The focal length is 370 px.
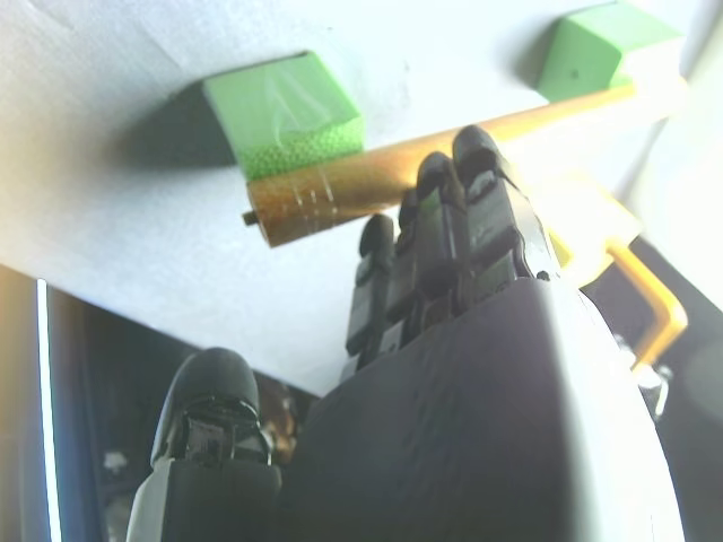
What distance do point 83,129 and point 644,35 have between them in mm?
368

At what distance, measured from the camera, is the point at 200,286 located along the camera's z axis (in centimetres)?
29.7

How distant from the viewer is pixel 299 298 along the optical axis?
38.0 centimetres

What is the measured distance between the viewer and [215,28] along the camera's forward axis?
17.5 cm

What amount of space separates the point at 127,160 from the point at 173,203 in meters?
0.037

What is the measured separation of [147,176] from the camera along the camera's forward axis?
8.34 inches

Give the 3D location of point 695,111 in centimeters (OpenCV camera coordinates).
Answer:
(41.5, -23.9, 49.1)

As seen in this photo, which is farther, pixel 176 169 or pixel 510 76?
pixel 510 76

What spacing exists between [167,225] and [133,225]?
19 mm

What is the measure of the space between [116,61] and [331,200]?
121 millimetres

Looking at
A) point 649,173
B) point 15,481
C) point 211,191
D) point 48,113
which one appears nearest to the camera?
point 48,113

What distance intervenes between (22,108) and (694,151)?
69.8 centimetres

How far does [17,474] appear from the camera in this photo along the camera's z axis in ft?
1.111

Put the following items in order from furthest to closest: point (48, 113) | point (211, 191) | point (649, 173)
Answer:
point (649, 173) > point (211, 191) > point (48, 113)

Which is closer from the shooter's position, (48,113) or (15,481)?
(48,113)

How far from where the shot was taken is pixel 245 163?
15.2cm

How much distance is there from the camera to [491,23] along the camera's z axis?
257mm

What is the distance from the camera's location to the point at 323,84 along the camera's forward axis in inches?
7.00

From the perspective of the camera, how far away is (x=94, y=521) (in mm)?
382

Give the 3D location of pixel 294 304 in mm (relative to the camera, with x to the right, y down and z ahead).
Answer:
(-95, 16, 382)

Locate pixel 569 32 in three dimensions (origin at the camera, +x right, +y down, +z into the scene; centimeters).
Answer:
(14.3, -20.0, 28.6)

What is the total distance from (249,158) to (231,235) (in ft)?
0.450

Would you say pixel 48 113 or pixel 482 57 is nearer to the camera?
pixel 48 113
